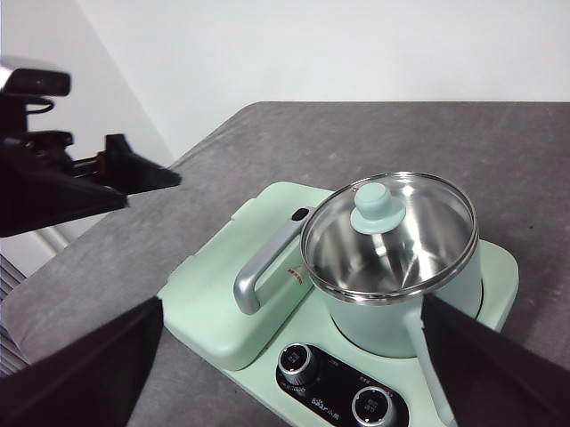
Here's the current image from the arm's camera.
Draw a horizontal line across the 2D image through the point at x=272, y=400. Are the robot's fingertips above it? Yes
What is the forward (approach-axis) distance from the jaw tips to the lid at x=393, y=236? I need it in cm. Approximately 21.0 cm
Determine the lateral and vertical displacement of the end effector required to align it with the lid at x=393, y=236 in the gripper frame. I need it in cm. 8.6 cm to the right, 7.2 cm down
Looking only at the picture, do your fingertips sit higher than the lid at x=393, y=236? No
